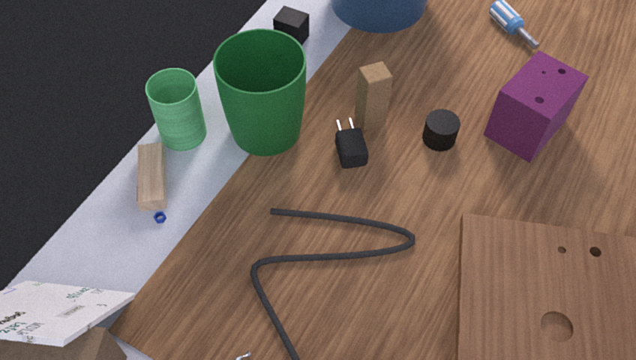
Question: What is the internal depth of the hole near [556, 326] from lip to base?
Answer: 0.5 centimetres

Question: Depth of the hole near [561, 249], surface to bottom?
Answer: 0.3 centimetres

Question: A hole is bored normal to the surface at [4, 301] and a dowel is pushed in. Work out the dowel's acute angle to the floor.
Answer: 38 degrees

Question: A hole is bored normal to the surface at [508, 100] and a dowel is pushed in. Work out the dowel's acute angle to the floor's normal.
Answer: 89 degrees

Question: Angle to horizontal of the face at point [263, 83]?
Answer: 84 degrees

